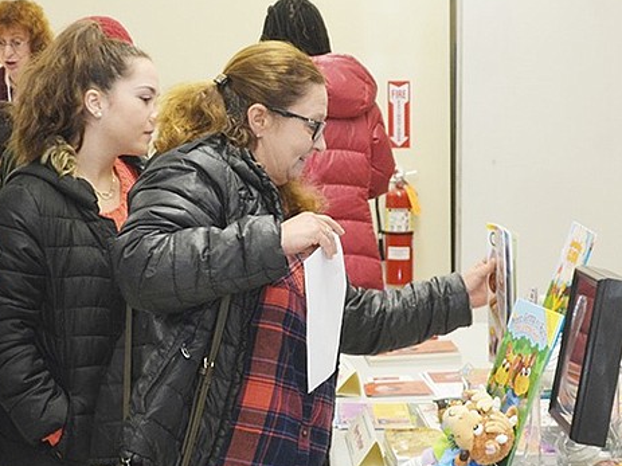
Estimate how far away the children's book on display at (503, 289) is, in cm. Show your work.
Opposite edges: (493, 224), (496, 352)
Physical size ≈ 25.1 cm
Size in the image = √((496 − 493)² + (352 − 224)²) = 128 px
Focal length ≈ 1330 px
Distance from the camera = focal length × physical size ÷ size in the image = 1330 × 25.1 ÷ 128 = 260.8 cm
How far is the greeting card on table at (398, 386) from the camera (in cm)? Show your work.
Opposite edges: (363, 389), (431, 389)
Physical size ≈ 16.0 cm
Size in the image = 431 − 363 = 68 px
Distance from the camera = focal length × physical size ÷ size in the image = 1330 × 16.0 ÷ 68 = 312.9 cm
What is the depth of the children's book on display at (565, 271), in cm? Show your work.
Opposite edges: (586, 227), (554, 312)
Physical size ≈ 18.0 cm
Size in the image = √((586 − 554)² + (312 − 227)²) = 91 px
Distance from the camera = focal length × physical size ÷ size in the image = 1330 × 18.0 ÷ 91 = 263.1 cm
